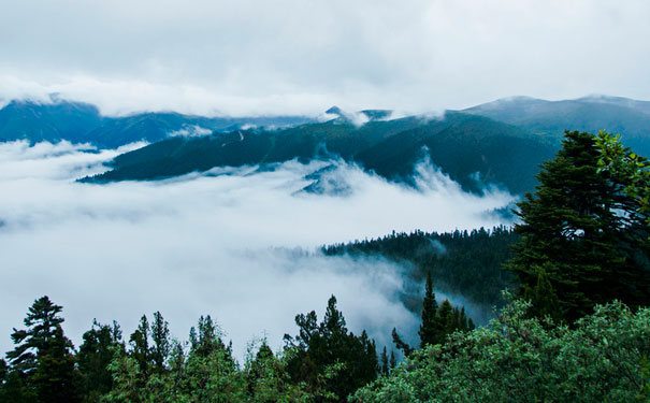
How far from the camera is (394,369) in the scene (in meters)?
17.9

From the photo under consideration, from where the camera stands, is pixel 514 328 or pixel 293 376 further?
pixel 293 376

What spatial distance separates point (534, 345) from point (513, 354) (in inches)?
56.2

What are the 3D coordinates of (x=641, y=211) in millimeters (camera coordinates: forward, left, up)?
(9172, -7752, -237)

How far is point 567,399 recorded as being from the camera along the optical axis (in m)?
12.8

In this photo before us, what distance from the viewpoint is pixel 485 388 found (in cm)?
1396

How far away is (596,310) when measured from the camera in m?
16.1

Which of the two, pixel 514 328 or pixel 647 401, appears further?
pixel 514 328

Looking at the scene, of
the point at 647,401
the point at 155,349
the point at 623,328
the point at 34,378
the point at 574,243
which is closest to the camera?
the point at 647,401

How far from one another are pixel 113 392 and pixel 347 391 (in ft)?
109

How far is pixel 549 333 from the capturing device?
17.2m

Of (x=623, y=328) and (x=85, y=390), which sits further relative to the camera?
(x=85, y=390)

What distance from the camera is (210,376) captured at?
16.5m

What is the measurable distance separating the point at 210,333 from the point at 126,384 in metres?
6.12

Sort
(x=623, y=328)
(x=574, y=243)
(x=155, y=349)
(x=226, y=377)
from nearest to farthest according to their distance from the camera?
(x=623, y=328)
(x=226, y=377)
(x=574, y=243)
(x=155, y=349)

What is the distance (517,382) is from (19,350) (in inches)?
2066

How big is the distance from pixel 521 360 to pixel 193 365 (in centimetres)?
1448

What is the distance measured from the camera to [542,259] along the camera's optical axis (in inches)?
1328

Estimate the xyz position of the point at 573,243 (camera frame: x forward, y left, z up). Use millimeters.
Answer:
(33375, -22088, -3729)

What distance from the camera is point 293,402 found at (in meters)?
18.0

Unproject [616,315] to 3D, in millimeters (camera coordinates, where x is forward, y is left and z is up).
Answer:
(16469, -12787, -5001)

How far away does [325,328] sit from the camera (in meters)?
57.7

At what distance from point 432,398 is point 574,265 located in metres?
23.8
